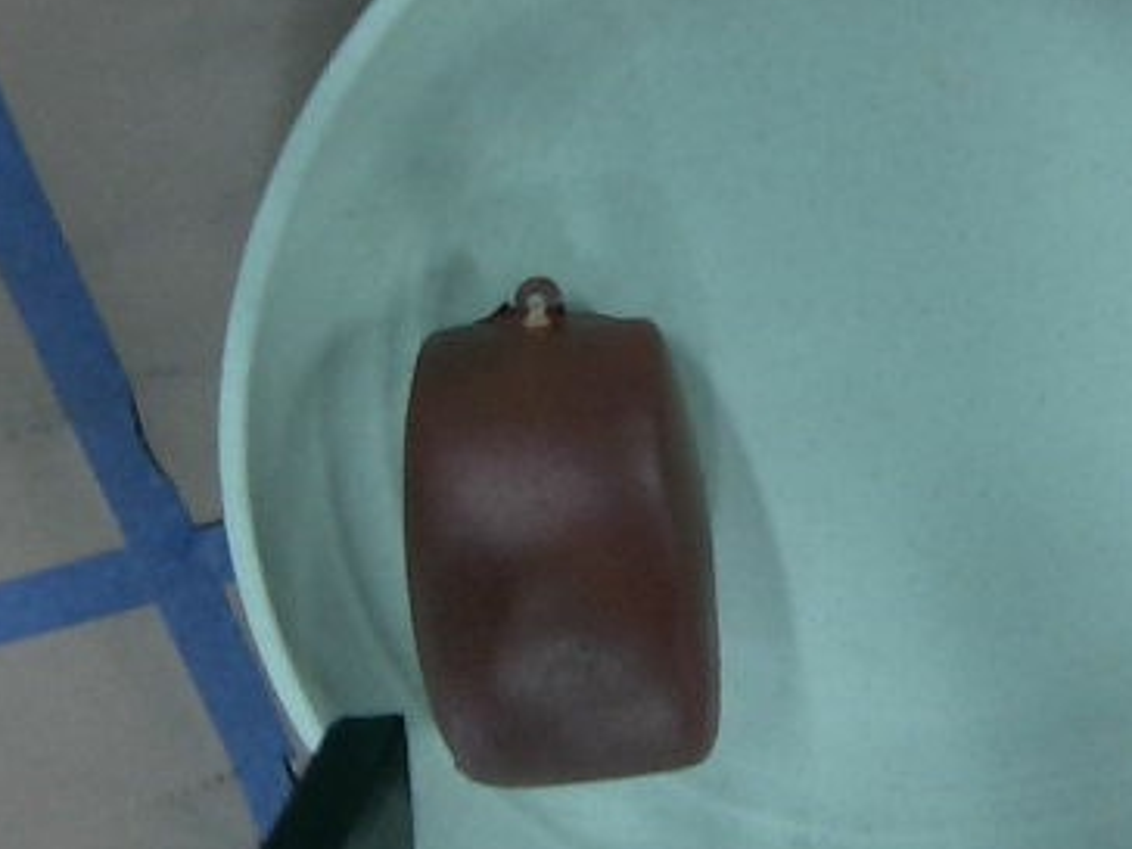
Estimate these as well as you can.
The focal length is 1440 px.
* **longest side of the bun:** 5.7 cm
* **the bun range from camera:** 16.9 cm
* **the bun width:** 3.6 cm
